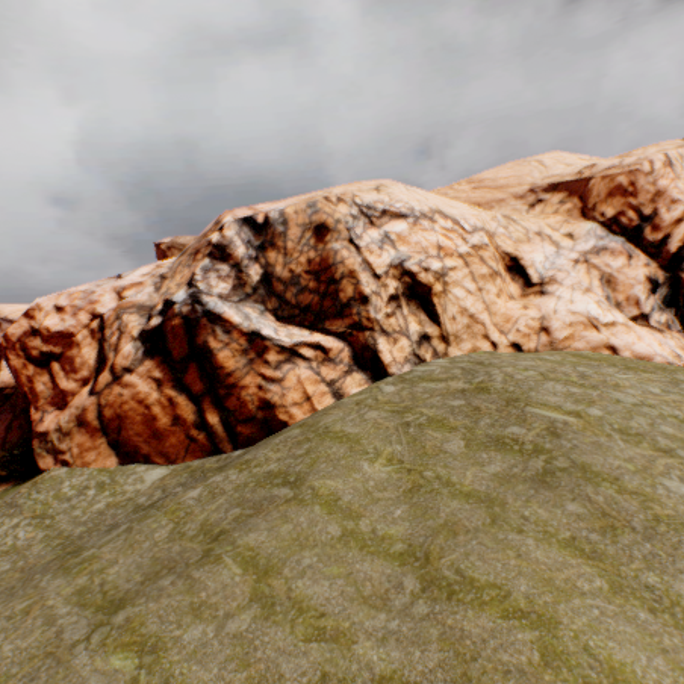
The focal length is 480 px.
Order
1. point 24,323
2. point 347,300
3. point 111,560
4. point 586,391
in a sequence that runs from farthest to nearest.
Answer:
1. point 24,323
2. point 347,300
3. point 586,391
4. point 111,560

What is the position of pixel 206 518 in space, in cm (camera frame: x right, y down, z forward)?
(-468, 615, 1650)

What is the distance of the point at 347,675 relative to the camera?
8993 mm

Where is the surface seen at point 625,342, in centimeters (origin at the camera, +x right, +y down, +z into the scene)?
(1780, 11, 2974)

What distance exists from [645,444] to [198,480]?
17.6m

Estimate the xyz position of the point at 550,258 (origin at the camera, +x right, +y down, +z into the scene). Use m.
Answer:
(14.52, -5.74, 33.77)

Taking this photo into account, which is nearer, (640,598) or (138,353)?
(640,598)

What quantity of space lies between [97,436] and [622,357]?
98.7ft

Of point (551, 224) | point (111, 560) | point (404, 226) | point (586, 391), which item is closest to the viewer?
point (111, 560)

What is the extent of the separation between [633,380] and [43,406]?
111 feet

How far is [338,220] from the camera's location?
27.9m

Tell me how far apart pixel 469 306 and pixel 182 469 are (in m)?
18.5

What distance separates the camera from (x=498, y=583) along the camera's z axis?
1050 cm

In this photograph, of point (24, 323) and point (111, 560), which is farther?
point (24, 323)

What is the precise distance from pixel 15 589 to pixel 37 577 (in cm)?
66

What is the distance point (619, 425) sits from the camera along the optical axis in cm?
1680

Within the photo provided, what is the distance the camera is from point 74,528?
21.6 metres

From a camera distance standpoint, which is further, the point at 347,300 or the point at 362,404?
the point at 347,300

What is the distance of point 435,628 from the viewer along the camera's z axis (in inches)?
378

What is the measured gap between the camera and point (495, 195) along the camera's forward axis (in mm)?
44947

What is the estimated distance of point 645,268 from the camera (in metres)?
33.7

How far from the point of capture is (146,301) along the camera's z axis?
29.8 meters

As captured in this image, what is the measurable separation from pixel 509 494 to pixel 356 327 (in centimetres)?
1339
